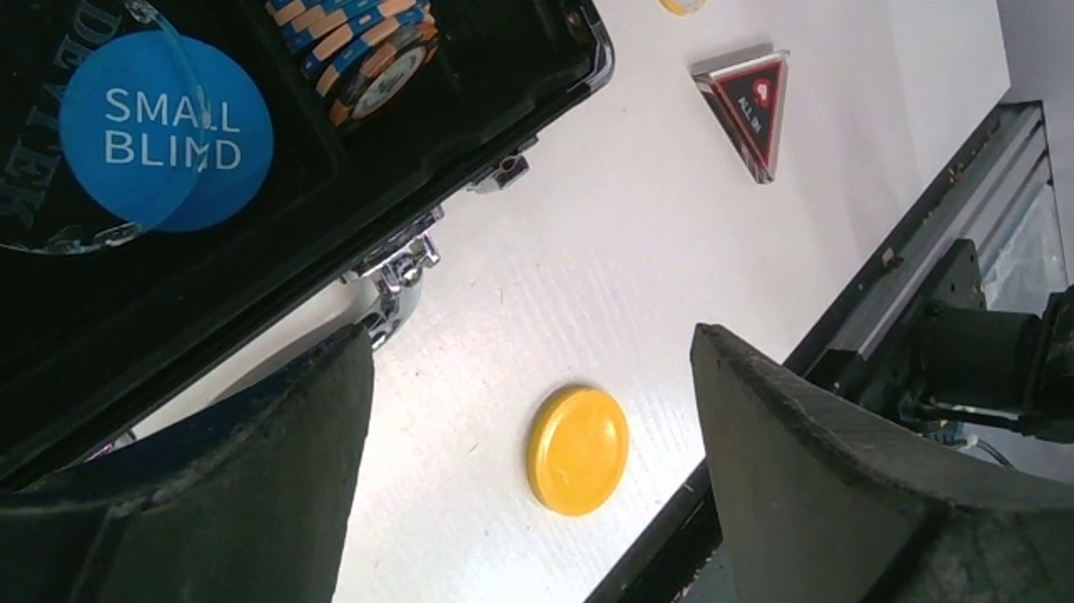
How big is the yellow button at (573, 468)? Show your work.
Real size ≈ 4.9 cm
Edge pixels: (562, 514), (593, 389)
Size in the image = √((593 − 562)² + (514 − 389)²) = 129 px
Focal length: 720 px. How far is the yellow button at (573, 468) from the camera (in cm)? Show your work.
Depth = focal length × real size / size in the image = 720 × 4.9 / 129 = 27.3 cm
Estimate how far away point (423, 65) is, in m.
0.213
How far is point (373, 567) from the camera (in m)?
0.231
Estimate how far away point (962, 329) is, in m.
0.438
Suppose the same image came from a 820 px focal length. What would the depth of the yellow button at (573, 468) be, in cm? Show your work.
Depth = focal length × real size / size in the image = 820 × 4.9 / 129 = 31.1 cm
